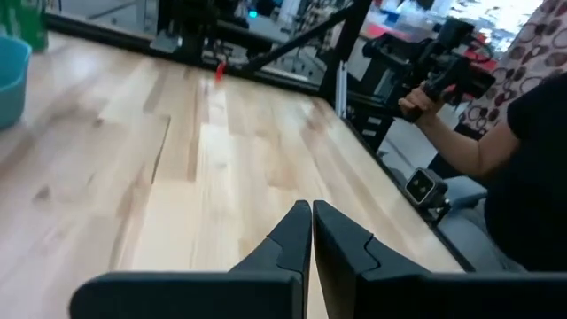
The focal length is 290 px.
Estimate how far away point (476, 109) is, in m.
2.495
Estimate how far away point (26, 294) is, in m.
0.178
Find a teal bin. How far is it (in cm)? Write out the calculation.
Position in the image: (14, 48)
Edges: (15, 39), (15, 122)
Size in the image = 122 - 39 = 83 px
Real size: about 8.9 cm
Depth = focal length * real size / size in the image = 290 * 8.9 / 83 = 31.1 cm
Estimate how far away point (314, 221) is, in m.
0.091
